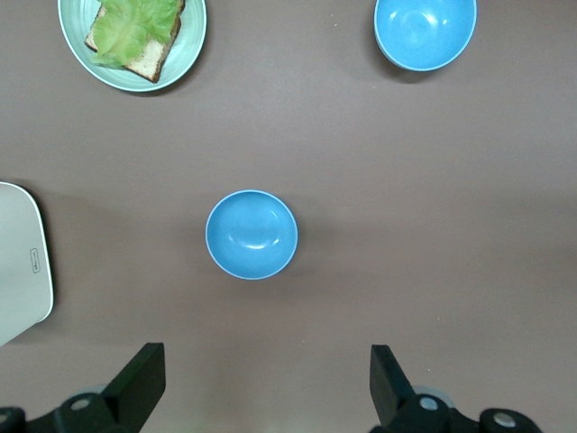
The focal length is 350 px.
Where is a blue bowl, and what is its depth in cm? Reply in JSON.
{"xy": [251, 227], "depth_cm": 54.8}
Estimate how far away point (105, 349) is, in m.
0.600
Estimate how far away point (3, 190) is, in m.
0.502
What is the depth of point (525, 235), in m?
0.565
